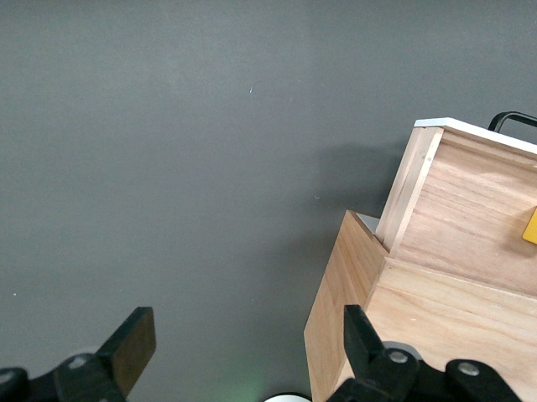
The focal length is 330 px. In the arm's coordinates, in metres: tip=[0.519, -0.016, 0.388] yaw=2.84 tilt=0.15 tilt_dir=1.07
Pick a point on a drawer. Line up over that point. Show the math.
Drawer: at (470, 209)
Going straight down, the gripper lands at: (271, 186)
Gap right in the picture ≈ 0.273 m
Gap up in the picture ≈ -0.015 m
Picture right, in the arm's axes = (cos(yaw), sin(yaw)) = (cos(2.84), sin(2.84)) = (-0.955, 0.297)
Picture up, in the arm's axes = (-sin(yaw), cos(yaw)) = (-0.297, -0.955)
Move = gap right × picture right + gap up × picture up = 0.273 × (-0.955, 0.297) + (-0.015) × (-0.297, -0.955) = (-0.256, 0.095) m
New position = tip + move = (0.519, -0.016) + (-0.256, 0.095) = (0.263, 0.079) m
Distance to move = √((-0.256)² + 0.095²) = 0.273 m
Lined up already (within 0.02 m)? 0.273 ≥ 0.02, so no
